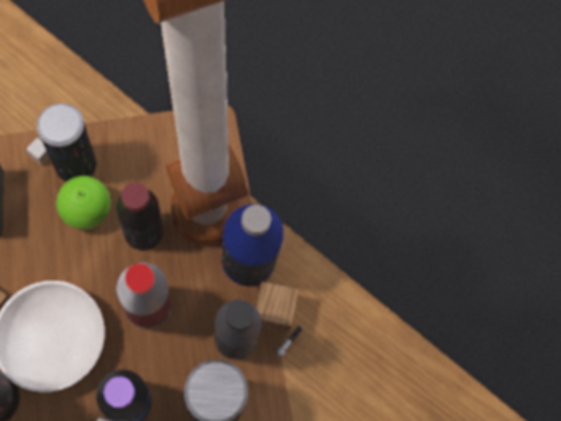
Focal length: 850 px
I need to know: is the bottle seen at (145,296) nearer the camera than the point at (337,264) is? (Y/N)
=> Y.
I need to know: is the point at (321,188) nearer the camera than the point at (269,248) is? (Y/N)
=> N.
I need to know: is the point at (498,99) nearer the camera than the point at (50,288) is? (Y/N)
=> N.
